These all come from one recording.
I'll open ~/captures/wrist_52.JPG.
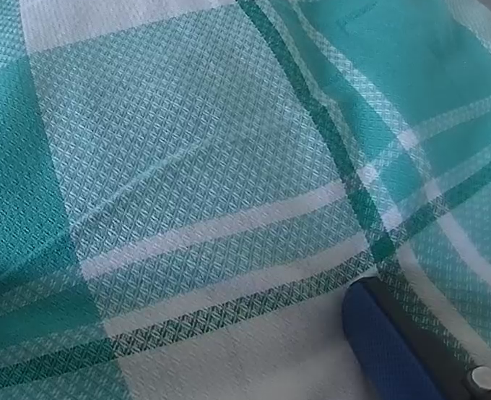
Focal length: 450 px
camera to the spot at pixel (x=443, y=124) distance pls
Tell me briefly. The spot at pixel (x=443, y=124) is at a depth of 0.131m.
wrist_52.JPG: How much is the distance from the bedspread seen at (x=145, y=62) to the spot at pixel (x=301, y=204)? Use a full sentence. The bedspread seen at (x=145, y=62) and the spot at pixel (x=301, y=204) sit about 0.065m from each other.
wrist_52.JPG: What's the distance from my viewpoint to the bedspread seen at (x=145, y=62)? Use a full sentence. The estimated depth of the bedspread seen at (x=145, y=62) from the camera is 0.130m.
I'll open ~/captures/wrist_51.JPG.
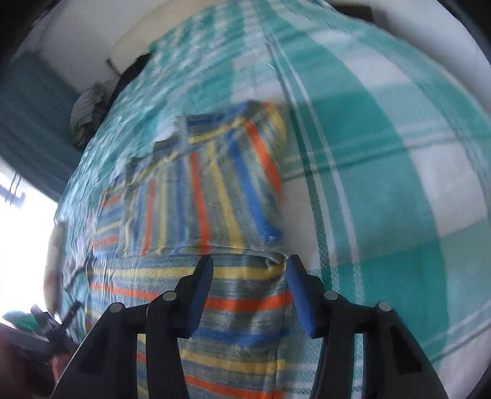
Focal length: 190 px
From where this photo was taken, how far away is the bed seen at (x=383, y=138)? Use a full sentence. Measured from the camera, the bed seen at (x=383, y=138) is 0.118m away.
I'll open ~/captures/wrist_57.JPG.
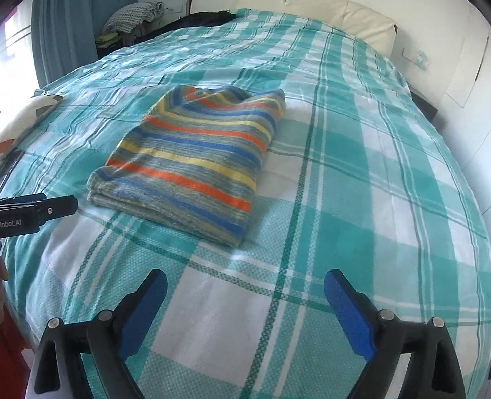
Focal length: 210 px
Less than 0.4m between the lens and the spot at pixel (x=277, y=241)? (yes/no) Yes
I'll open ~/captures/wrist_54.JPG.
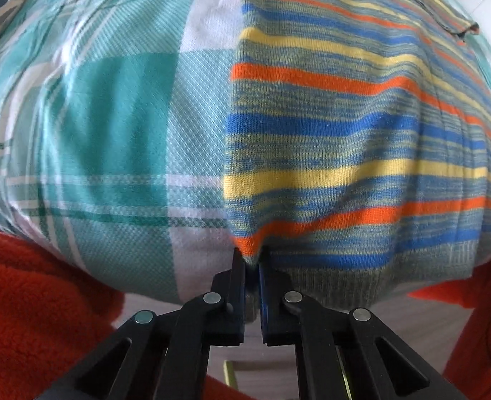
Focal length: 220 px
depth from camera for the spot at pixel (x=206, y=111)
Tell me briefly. The spot at pixel (x=206, y=111) sits 0.099m from the camera.
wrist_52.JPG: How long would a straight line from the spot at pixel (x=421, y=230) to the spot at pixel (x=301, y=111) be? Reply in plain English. Straight-line distance, the spot at pixel (x=421, y=230) to the spot at pixel (x=301, y=111): 0.048m.
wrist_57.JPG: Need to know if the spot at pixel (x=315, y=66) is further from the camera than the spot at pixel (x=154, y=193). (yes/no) Yes
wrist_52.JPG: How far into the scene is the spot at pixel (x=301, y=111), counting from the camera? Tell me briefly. The scene depth at the spot at pixel (x=301, y=111) is 0.126m.
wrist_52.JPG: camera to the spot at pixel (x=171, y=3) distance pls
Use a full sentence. The camera sees the spot at pixel (x=171, y=3) at a depth of 0.145m.
